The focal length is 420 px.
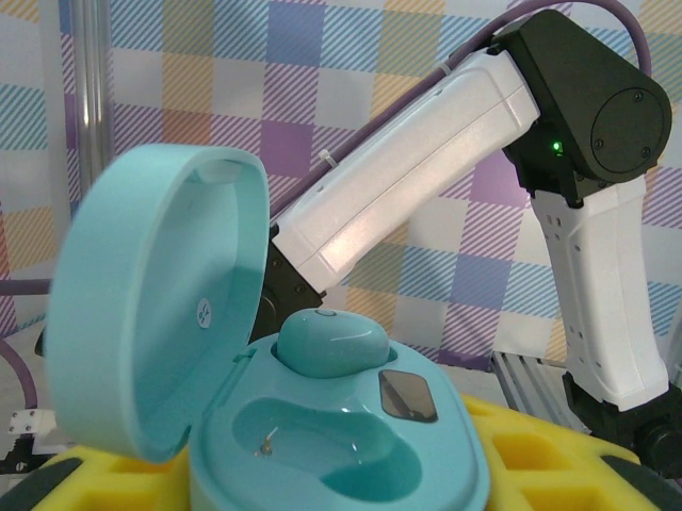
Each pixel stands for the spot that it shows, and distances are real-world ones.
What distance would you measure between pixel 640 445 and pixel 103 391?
430 mm

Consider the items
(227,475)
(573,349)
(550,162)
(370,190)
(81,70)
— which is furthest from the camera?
(81,70)

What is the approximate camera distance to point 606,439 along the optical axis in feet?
1.179

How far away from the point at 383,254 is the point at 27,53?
0.606m

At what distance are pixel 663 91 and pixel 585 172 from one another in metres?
0.061

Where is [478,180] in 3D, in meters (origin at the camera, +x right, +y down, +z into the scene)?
(0.228, -0.121, 0.661)

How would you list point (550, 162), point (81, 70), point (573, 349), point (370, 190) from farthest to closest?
1. point (81, 70)
2. point (573, 349)
3. point (550, 162)
4. point (370, 190)

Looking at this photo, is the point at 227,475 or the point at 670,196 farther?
the point at 670,196

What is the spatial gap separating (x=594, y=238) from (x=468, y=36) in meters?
0.451

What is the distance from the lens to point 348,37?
637 millimetres

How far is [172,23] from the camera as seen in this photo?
66.8cm

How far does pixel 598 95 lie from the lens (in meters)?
0.240

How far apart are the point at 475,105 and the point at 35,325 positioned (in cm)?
69.2

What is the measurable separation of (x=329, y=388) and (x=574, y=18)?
2.330 ft

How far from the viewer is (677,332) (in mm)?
671

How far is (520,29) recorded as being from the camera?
0.223 m

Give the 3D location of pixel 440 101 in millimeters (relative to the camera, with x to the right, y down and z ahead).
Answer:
(62, -90, 243)

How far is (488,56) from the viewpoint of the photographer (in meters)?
0.241

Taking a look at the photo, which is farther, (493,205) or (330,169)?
(493,205)

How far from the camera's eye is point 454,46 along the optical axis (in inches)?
24.40

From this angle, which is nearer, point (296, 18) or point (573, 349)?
point (573, 349)

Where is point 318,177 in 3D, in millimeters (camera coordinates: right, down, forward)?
(-11, -52, 271)

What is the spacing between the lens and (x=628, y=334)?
1.060 ft
